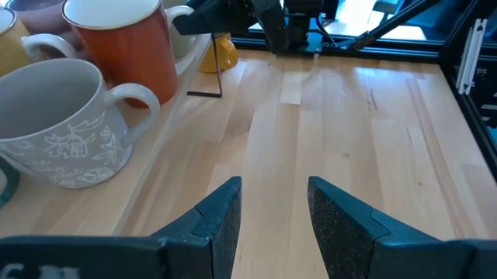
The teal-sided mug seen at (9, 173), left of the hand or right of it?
left
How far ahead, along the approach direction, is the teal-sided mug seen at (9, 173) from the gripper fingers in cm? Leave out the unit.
13.8
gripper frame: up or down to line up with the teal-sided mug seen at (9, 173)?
down
